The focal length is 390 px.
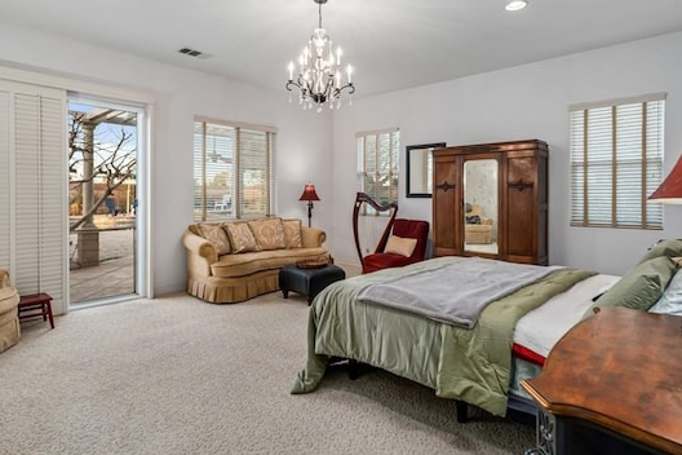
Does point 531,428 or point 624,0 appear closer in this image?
point 531,428

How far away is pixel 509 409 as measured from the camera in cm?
205

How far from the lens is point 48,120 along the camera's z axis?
388 centimetres

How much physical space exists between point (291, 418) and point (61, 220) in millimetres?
3364

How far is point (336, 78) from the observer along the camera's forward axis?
3.34 m

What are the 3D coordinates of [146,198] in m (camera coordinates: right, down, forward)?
(-2.39, -0.36, 4.73)

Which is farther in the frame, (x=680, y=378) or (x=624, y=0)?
(x=624, y=0)

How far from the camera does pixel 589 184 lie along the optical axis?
4.61 metres

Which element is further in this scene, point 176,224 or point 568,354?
point 176,224

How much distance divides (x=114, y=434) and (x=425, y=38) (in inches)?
166

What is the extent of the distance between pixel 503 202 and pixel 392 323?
9.53 ft

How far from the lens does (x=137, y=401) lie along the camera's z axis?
244 centimetres

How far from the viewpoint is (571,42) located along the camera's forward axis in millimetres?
4223

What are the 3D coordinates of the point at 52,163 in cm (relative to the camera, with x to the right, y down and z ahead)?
(-298, -66, 393)

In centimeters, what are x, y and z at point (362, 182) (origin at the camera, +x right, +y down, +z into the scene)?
(35, -77, 668)

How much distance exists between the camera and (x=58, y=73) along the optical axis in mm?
3987

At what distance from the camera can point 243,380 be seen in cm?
274

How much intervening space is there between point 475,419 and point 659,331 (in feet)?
4.09

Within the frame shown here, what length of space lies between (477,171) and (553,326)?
3.16 metres

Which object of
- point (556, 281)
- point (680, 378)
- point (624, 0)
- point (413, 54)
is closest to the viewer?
point (680, 378)

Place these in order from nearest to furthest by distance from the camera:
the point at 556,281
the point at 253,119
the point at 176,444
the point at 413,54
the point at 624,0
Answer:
the point at 176,444
the point at 556,281
the point at 624,0
the point at 413,54
the point at 253,119

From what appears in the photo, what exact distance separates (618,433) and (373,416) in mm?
1672

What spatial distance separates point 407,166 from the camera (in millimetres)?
6086
